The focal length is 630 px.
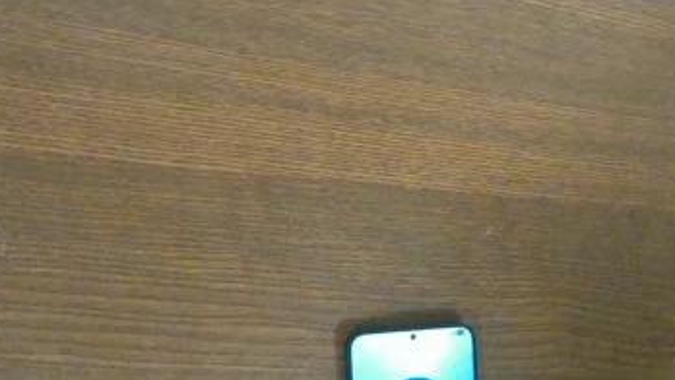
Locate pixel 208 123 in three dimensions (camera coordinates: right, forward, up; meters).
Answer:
(-0.068, 0.341, 0.034)

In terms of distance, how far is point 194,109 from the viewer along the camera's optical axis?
0.34 metres

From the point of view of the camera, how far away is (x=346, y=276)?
0.35m

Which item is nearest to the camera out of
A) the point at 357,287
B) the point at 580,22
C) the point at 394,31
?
the point at 357,287

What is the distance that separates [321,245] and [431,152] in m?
0.09

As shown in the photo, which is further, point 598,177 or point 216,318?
point 598,177

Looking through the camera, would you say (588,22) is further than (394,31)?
Yes

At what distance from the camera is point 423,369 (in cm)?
34.1

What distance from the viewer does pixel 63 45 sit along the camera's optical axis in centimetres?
32.9

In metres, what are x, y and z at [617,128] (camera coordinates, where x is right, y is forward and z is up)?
(0.183, 0.409, 0.039)

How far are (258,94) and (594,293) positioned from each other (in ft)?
0.78

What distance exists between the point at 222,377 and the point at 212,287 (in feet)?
0.15

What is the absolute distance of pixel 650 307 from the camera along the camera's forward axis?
397mm

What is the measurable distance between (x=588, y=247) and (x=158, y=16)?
0.938 ft

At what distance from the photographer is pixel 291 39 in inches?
14.16

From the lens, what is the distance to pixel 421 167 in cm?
36.9

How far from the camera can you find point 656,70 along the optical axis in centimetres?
42.2

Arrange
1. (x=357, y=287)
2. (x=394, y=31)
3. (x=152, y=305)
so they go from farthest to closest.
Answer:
(x=394, y=31)
(x=357, y=287)
(x=152, y=305)

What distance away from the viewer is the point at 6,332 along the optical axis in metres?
0.30

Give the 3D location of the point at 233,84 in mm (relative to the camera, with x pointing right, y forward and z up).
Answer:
(-55, 348, 56)

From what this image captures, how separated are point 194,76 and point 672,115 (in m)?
0.31

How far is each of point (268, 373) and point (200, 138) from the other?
0.424ft
